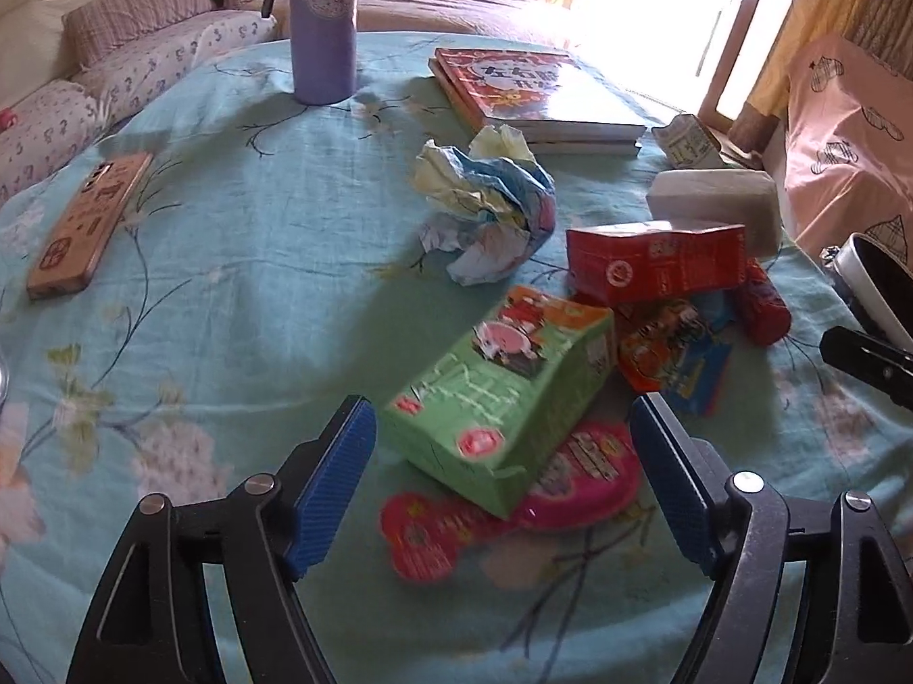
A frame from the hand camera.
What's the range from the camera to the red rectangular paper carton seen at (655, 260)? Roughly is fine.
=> 18 centimetres
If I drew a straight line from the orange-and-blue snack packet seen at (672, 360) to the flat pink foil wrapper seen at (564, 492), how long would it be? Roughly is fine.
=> 8 centimetres
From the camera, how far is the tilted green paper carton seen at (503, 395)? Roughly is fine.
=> 13 centimetres
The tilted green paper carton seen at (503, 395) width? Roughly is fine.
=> 5 centimetres
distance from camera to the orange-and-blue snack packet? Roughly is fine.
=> 18 centimetres
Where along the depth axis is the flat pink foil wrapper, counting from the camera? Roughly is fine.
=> 13 centimetres
